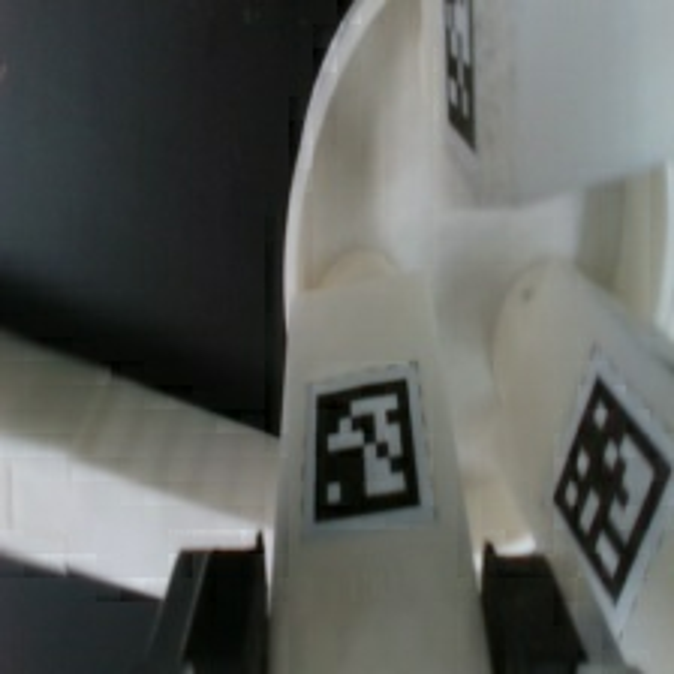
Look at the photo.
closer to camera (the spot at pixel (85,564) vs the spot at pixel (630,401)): spot at pixel (630,401)
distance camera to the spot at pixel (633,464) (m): 0.095
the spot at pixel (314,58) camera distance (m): 0.141
